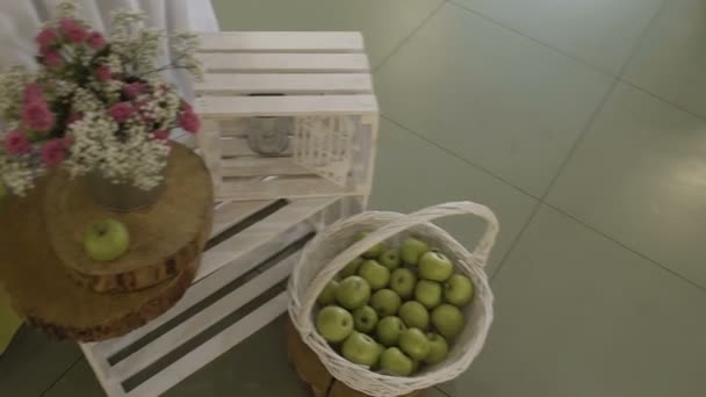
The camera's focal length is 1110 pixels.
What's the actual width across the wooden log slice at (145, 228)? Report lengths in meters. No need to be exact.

That'd be about 0.3 metres.

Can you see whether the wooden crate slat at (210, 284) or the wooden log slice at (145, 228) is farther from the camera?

The wooden crate slat is the farther one.

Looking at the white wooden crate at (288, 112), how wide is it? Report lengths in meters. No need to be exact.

Somewhere near 0.3 metres.

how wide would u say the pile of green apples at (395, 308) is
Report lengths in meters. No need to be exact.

About 0.3 metres across.

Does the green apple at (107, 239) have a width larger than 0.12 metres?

No.

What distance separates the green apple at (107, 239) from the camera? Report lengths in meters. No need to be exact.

Depth: 1.8 metres.

